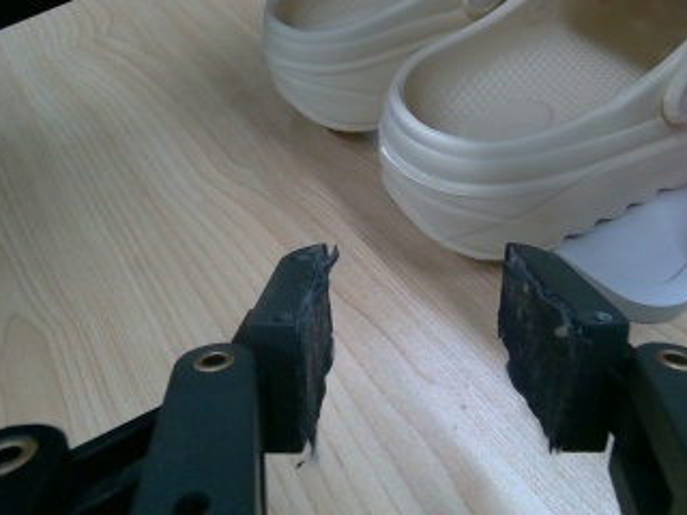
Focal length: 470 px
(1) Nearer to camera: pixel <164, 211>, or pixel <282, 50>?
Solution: pixel <282, 50>
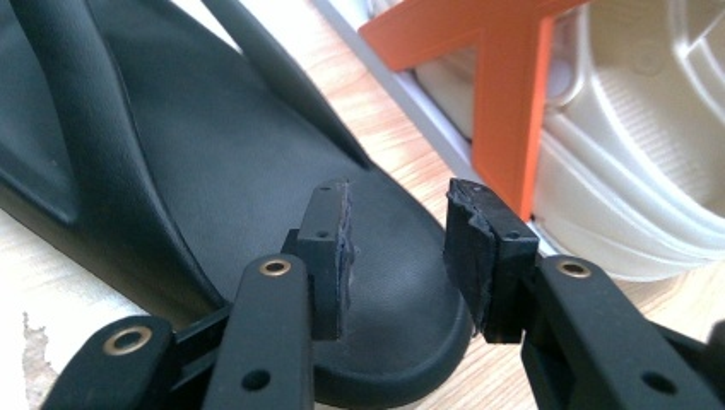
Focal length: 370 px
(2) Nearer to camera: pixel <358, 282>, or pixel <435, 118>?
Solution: pixel <358, 282>
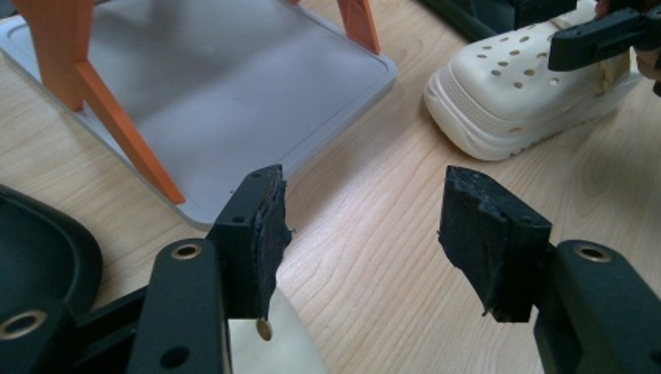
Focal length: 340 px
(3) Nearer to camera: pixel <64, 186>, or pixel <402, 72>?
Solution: pixel <64, 186>
